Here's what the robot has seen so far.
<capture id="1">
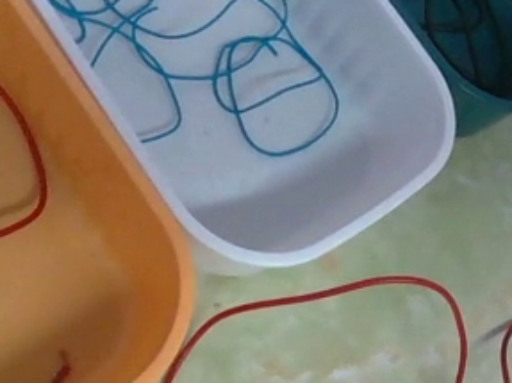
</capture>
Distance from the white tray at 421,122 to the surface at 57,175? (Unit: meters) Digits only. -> 0.182
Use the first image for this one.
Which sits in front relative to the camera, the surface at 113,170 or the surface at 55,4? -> surface at 113,170
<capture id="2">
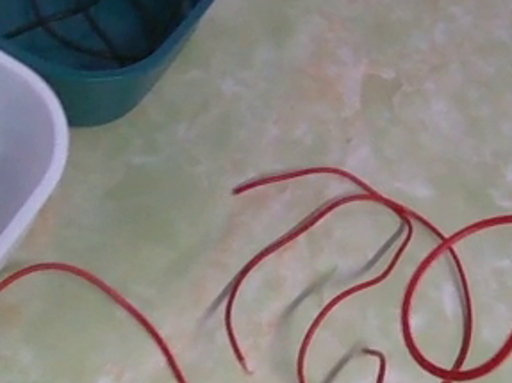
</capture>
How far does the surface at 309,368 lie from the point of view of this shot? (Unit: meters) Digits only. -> 0.367
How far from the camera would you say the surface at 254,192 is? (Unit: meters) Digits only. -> 0.408
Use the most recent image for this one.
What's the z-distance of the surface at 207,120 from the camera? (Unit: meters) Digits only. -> 0.425
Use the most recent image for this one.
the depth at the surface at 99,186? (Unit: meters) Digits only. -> 0.384
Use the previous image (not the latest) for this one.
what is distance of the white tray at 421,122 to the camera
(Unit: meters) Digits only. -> 0.357
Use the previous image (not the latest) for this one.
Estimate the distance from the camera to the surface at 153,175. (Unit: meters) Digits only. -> 0.286
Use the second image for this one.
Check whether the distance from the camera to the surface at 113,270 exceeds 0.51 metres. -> nope
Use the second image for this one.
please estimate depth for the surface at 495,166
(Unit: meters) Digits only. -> 0.472
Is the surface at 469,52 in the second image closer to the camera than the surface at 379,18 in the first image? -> nope
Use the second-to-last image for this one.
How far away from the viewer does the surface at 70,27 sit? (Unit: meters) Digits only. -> 0.367
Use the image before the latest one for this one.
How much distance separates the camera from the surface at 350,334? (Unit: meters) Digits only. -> 0.359
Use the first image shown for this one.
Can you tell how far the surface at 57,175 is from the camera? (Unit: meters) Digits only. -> 0.333
